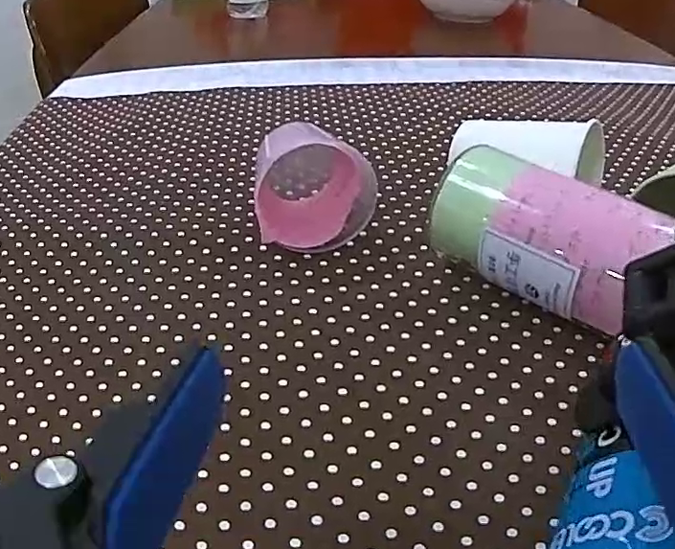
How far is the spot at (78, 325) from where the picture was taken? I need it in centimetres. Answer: 29.7 centimetres.
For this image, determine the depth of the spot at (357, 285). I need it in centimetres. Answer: 32.3 centimetres.
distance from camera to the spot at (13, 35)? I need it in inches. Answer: 51.4 inches.
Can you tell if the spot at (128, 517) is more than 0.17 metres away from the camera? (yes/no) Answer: No.
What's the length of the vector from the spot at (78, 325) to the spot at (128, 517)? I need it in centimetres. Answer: 24.5 centimetres.
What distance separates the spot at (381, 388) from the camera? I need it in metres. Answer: 0.266 metres.
